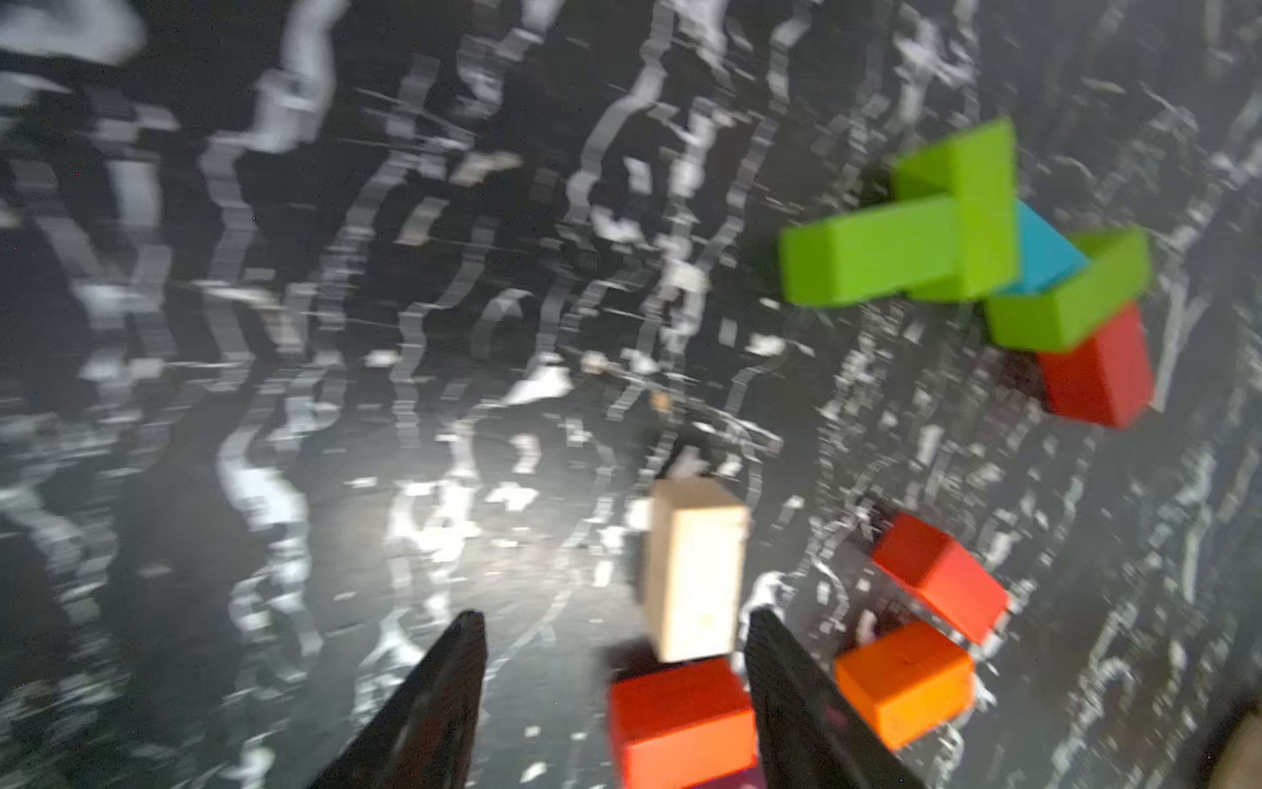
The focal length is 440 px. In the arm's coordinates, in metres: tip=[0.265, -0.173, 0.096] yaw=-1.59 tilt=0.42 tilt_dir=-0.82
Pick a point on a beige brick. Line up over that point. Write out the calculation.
Beige brick: at (694, 567)
Spot straight below the gripper: (553, 485)
Gap right in the image ≈ 0.046 m
Gap up in the image ≈ -0.025 m
Image right, in the arm's axes = (cos(yaw), sin(yaw)) = (cos(-1.59), sin(-1.59)) = (-0.019, -1.000)
Image up, in the arm's axes = (-sin(yaw), cos(yaw)) = (1.000, -0.019)
Move = gap right × image right + gap up × image up = 0.046 × (-0.019, -1.000) + (-0.025) × (1.000, -0.019) = (-0.026, -0.046) m
Target = tip + move = (0.265, -0.173) + (-0.026, -0.046) = (0.239, -0.219) m
Length of the move = √((-0.026)² + (-0.046)²) = 0.053 m
Lined up to begin with (within 0.02 m)? 0.053 ≥ 0.02, so no
